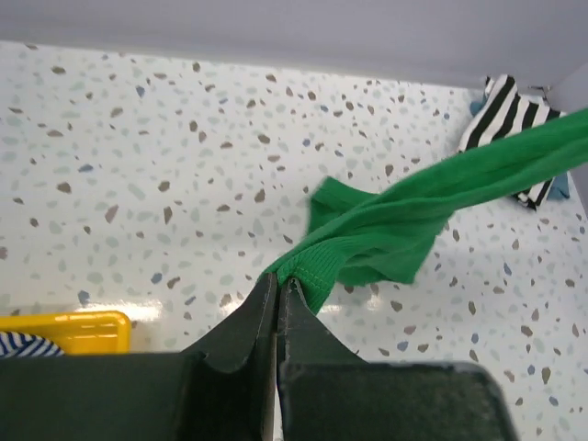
Along the camera's viewing axis, the surface at <186, 327> is 46.0 centimetres out.
Measured in 3D, the distance from the surface at <319, 175> to the surface at <249, 358> is 52.4 centimetres.
Along the optical axis, the surface at <205, 329> is offset behind the surface at <249, 358> by 39.5 centimetres.
Between the surface at <319, 175> and the surface at <177, 419>, the one that lies farther from the camera is the surface at <319, 175>.
The range from the camera to the surface at <496, 224> is 62.1 centimetres.
Along the camera's viewing axis, the surface at <236, 96> is 60.1 centimetres out.
